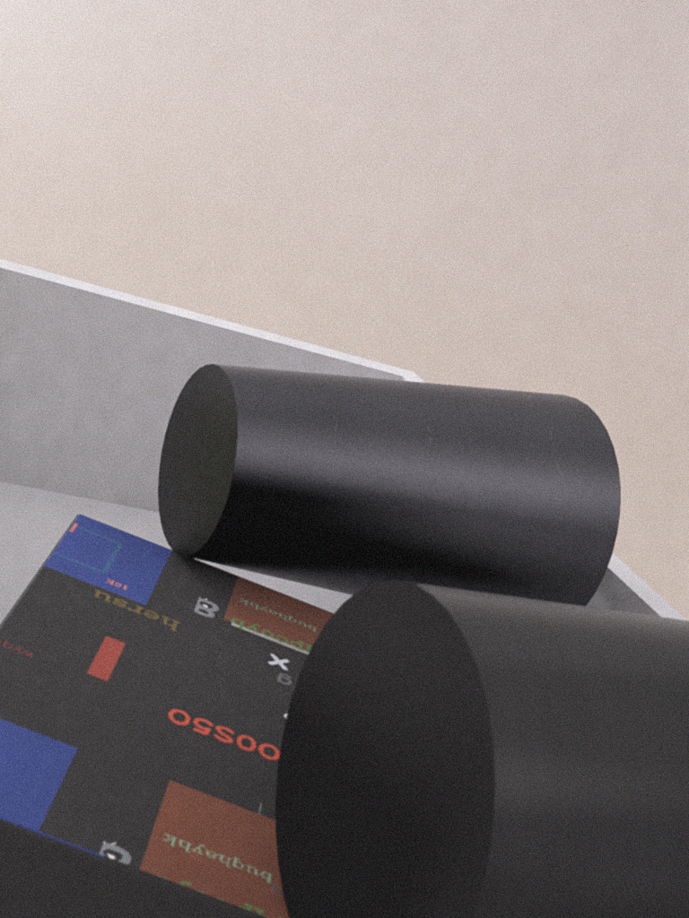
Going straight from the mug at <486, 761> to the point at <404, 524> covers 16cm.
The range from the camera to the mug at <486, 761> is 20cm.
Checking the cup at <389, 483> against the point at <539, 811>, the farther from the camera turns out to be the cup at <389, 483>.
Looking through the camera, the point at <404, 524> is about 36cm away.
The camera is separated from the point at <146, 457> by 51cm.
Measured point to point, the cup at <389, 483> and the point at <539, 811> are 16cm apart.
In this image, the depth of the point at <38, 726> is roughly 27cm.
